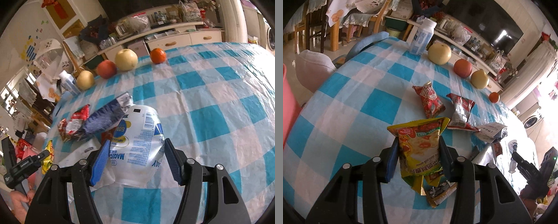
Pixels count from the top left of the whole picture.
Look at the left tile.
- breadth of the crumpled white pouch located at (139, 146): 5.8cm.
